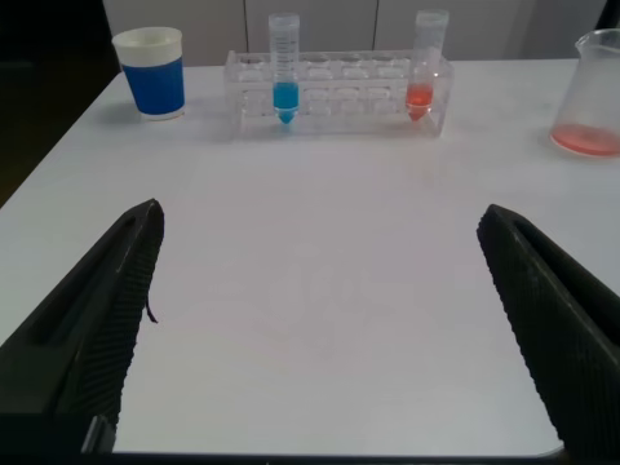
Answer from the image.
am i right that point 43,289 is further from camera than the blue tube at 286,94
[A] No
[B] Yes
A
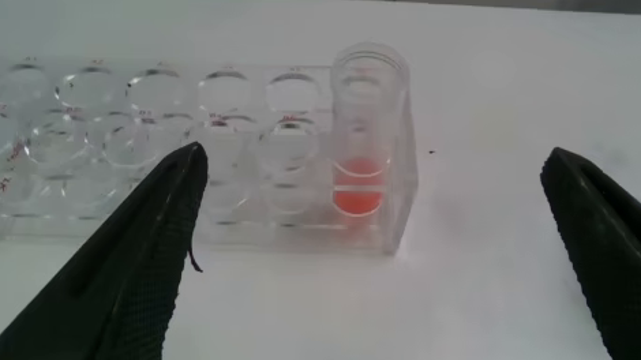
am i right that the red-pigment tube at 366,137 is further from camera than point 315,221
[A] No
[B] Yes
A
